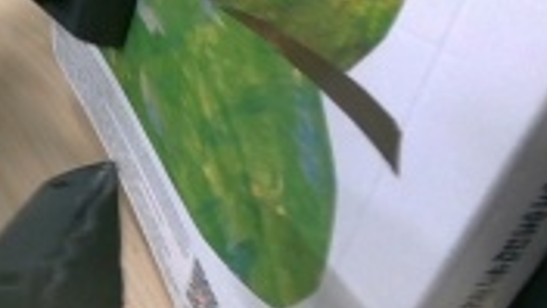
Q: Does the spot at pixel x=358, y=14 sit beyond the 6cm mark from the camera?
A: Yes.
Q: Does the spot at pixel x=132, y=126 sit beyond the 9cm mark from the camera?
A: Yes.
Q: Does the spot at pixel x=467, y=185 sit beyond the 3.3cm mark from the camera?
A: Yes.
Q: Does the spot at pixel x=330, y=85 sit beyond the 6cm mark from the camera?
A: Yes.
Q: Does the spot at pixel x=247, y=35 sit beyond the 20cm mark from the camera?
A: No.
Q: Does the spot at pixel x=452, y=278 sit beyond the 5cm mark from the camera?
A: Yes.
